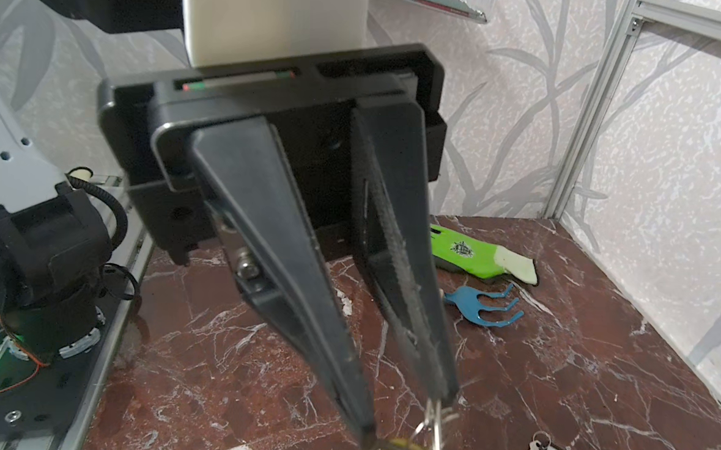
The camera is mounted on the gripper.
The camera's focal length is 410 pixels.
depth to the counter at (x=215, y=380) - 44.1cm.
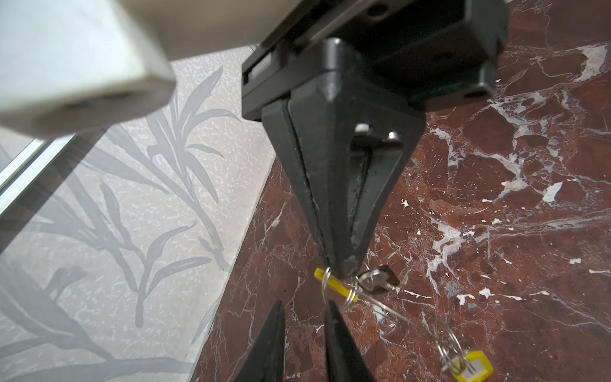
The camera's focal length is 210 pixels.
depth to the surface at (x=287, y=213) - 50.9cm.
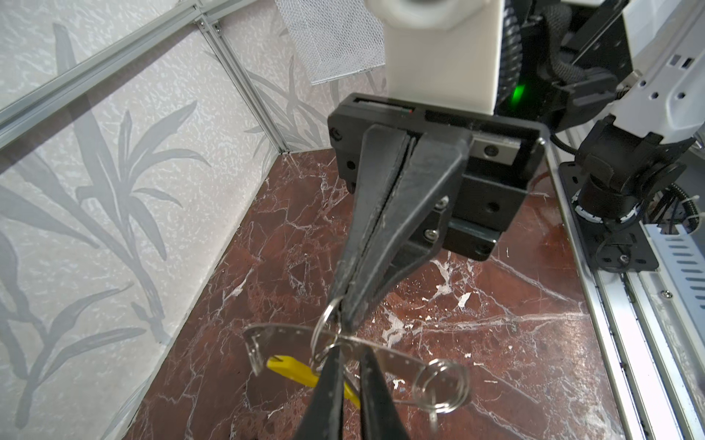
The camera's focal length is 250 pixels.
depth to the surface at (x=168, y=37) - 54.9cm.
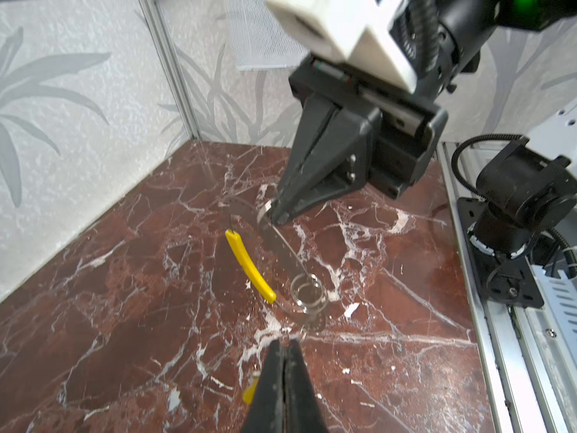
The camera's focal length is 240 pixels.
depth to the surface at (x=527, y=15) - 15.7cm.
